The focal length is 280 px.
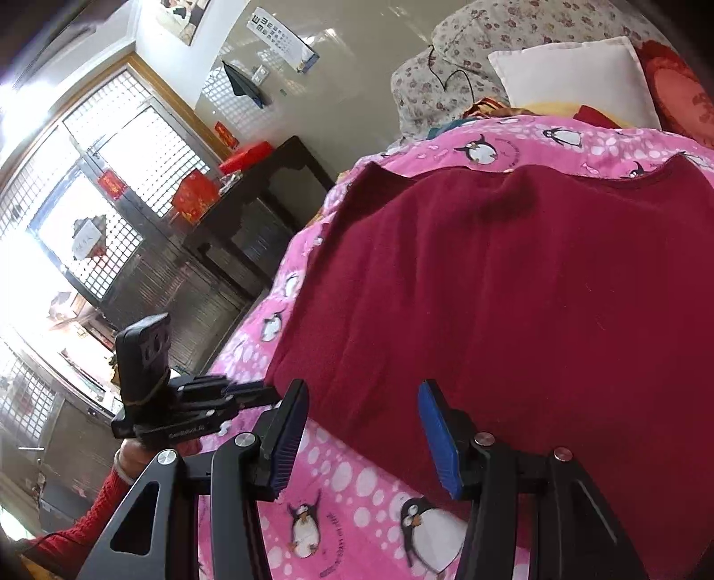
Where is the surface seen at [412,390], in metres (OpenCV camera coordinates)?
(0.035, 0.048, 0.175)

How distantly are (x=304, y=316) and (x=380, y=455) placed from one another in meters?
0.15

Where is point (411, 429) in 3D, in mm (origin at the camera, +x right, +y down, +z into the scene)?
(34, 72, 164)

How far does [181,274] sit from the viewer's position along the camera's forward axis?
188.7cm

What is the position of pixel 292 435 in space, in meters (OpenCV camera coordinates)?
(-0.024, 0.043, 0.091)

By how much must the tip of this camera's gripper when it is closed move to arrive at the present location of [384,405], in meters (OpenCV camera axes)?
(0.017, 0.025, 0.055)

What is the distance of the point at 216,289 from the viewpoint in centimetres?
209.5

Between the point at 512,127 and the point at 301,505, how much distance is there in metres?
0.47

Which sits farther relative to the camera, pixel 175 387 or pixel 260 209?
pixel 260 209

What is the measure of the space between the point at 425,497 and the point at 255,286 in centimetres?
227.9

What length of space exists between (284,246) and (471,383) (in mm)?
2476

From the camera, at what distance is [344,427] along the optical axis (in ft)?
0.64

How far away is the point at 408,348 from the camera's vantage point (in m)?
0.18

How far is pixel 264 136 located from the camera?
5.201 ft

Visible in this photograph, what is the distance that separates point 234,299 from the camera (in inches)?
86.96

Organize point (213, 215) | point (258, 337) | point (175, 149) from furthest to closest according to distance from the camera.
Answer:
1. point (175, 149)
2. point (213, 215)
3. point (258, 337)

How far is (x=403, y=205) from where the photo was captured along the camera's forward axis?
0.22 meters

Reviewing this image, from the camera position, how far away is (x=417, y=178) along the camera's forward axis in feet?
0.80

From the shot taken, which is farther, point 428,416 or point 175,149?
point 175,149

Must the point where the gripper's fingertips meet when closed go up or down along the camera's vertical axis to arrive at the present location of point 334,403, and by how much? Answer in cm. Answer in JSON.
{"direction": "down", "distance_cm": 3.1}

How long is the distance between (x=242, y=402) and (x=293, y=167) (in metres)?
1.68

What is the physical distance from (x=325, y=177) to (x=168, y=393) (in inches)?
69.95

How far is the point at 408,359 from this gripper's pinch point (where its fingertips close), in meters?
0.06

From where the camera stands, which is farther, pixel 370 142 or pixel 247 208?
pixel 247 208

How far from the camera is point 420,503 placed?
0.14m

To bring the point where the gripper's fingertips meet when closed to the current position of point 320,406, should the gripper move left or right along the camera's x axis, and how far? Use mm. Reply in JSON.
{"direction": "left", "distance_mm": 32}

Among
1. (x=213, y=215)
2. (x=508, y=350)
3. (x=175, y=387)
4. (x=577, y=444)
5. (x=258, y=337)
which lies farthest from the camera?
(x=213, y=215)
